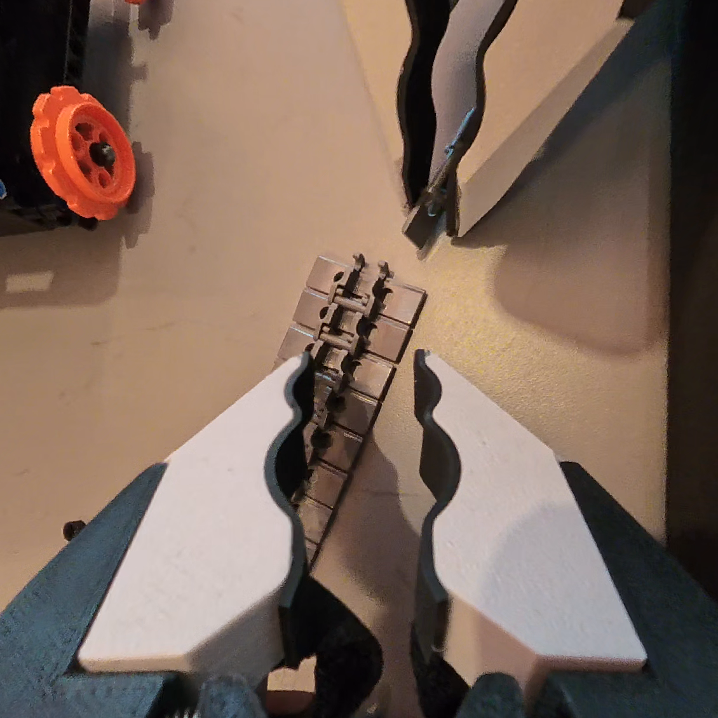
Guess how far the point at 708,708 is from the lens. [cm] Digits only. 5.3
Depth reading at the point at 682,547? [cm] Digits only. 11.7
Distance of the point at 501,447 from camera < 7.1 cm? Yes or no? No
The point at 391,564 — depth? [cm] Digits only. 14.7
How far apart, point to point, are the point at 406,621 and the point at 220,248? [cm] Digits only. 13.8
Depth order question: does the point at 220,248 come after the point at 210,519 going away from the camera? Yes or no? Yes
